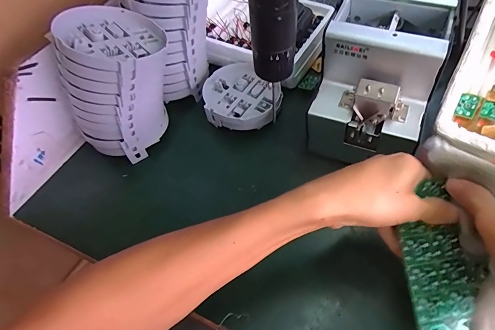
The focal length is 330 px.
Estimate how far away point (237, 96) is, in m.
0.441
